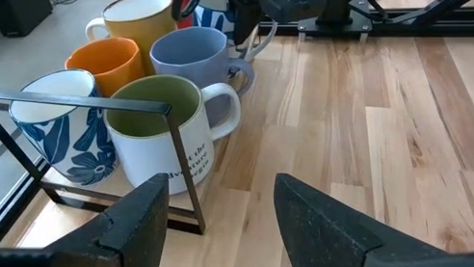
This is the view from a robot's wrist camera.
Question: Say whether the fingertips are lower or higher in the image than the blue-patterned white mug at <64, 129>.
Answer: lower

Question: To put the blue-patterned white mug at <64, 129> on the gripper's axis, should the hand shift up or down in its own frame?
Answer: down

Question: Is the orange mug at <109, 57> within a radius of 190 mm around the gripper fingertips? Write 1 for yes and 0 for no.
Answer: 0

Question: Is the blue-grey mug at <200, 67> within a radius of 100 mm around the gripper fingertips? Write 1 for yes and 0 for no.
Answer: 0

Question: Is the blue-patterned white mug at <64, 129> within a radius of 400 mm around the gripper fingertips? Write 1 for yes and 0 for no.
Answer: 1

